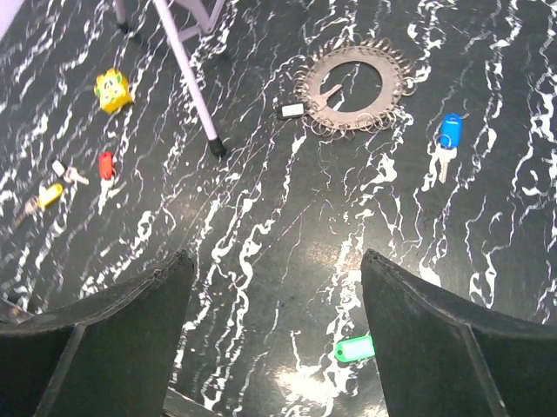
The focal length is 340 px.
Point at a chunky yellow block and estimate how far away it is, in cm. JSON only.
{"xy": [110, 89], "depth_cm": 57.5}
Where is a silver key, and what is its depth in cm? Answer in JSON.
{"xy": [446, 155], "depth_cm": 42.3}
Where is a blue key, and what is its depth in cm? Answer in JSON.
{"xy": [451, 128], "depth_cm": 42.9}
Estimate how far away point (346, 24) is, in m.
0.517
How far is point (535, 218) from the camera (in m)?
0.379
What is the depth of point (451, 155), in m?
0.421
